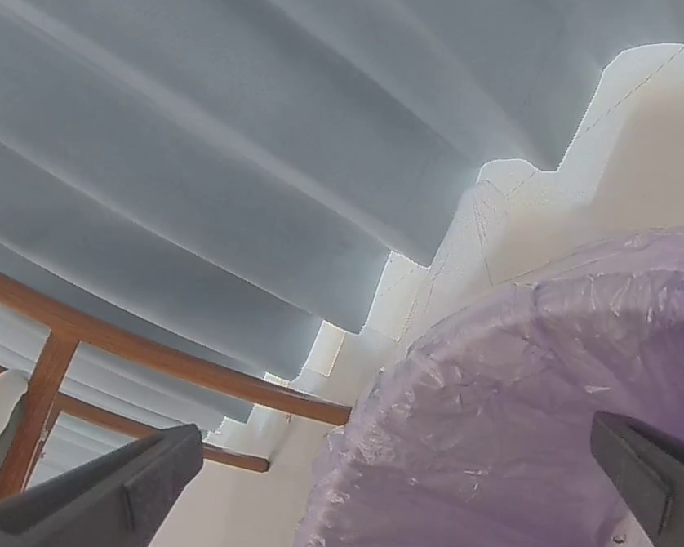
How much further away from here is the spot at (569, 521) than the spot at (564, 290) (mm)? No need to be exact. Number only. 81
Depth reading at the spot at (566, 535) (mm)? No need to be exact. Number only. 199
Which of these is closer to the viewer: the spot at (353, 61) or the spot at (455, 215)? spot at (353, 61)
Verify: the spot at (564, 520) has smaller depth from the camera than the spot at (454, 340). Nope.
